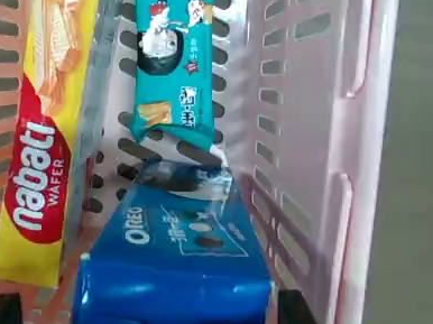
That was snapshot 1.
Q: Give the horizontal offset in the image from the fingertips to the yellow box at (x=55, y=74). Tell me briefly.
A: 1.9 inches to the left.
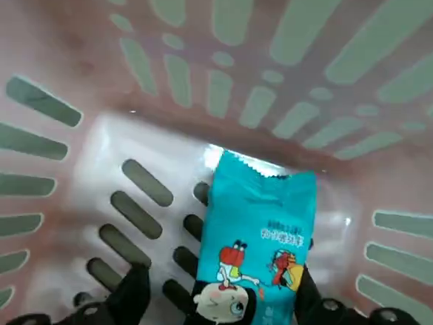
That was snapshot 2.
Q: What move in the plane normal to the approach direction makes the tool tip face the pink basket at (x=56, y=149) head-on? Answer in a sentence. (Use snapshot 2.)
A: Shift it 2.9 inches to the left and 2.6 inches up.
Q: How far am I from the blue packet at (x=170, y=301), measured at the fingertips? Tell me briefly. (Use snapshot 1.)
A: approx 0.9 inches
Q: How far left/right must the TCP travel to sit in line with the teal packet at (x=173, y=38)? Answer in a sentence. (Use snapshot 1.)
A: It comes to 0.2 inches to the right.
